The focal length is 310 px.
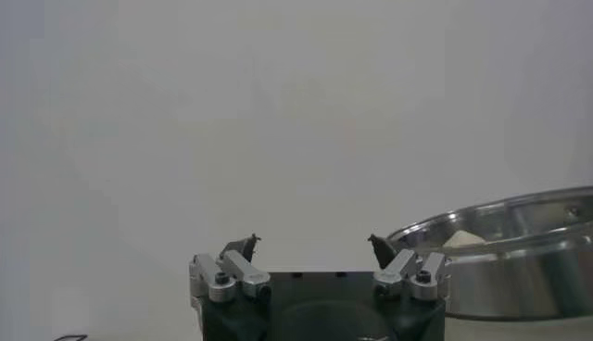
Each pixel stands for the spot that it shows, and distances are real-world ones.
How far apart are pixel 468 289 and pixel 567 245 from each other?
0.294ft

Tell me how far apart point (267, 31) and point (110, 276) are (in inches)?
23.74

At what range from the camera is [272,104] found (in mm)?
641

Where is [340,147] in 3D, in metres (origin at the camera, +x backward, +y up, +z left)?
(-0.652, 0.051, -0.091)

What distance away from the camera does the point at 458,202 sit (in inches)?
26.14

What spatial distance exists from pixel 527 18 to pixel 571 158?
0.32 meters

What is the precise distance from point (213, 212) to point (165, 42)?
14.28 inches

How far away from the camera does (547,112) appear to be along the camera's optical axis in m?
0.65

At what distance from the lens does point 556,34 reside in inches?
25.42

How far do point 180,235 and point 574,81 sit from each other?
902 mm

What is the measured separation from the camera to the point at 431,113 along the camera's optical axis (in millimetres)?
650

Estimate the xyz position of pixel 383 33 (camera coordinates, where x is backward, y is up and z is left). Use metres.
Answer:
(-0.643, 0.292, -0.180)

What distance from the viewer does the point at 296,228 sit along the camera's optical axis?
65.2cm

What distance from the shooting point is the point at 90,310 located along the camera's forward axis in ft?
2.06

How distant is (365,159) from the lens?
0.66 meters

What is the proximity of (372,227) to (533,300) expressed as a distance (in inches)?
15.83

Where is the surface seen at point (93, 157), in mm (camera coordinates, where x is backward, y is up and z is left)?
(-616, 28, 418)

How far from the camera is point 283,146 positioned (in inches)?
25.41
